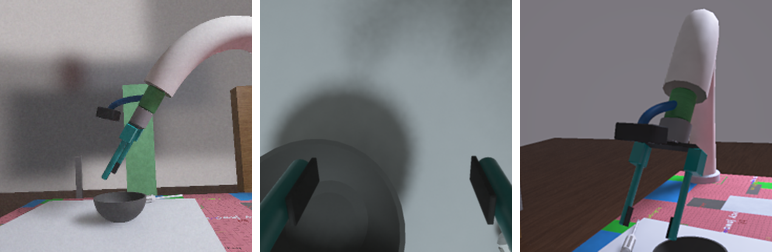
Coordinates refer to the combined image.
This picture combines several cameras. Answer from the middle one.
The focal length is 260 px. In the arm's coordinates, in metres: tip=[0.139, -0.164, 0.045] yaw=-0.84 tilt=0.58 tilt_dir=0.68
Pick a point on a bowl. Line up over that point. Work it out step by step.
Bowl: pixel (333, 208)
Going straight down, the gripper lands at: (395, 170)
Offset right in the picture ≈ -0.043 m
Offset up in the picture ≈ -0.025 m
Picture right, in the arm's axes = (cos(yaw), sin(yaw)) = (cos(-0.84), sin(-0.84)) = (0.667, -0.745)
Picture up, in the arm's axes = (-sin(yaw), cos(yaw)) = (0.745, 0.667)
Move = offset right · picture right + offset up · picture up = -0.043 · (0.667, -0.745) + (-0.025) · (0.745, 0.667) = (-0.047, 0.015) m
Goal = tip + move = (0.139, -0.164) + (-0.047, 0.015) = (0.092, -0.149) m
Distance to move = √((-0.047)² + 0.015²) = 0.049 m
Already lined up (within 0.02 m)? 0.049 ≥ 0.02, so no
